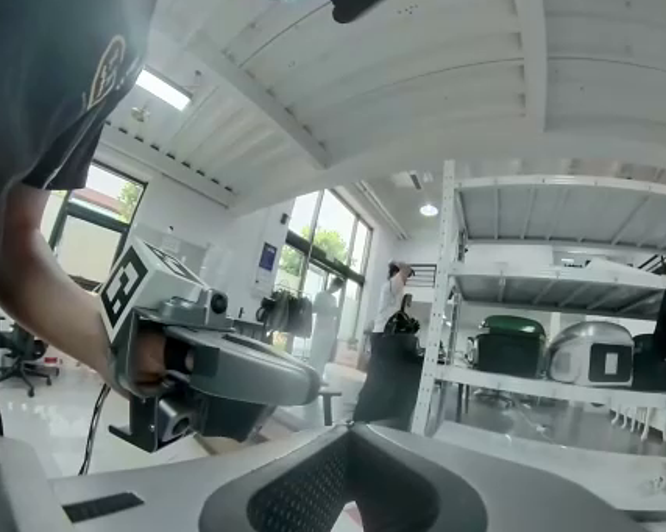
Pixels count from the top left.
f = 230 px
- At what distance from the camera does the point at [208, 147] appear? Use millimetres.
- approximately 2353 mm
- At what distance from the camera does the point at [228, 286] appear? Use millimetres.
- approximately 3566 mm
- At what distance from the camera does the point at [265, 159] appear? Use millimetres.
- approximately 2485 mm
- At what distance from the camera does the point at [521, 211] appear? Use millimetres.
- approximately 968 mm
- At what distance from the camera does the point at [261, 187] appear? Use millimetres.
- approximately 2997 mm
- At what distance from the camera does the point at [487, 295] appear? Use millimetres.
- approximately 1033 mm
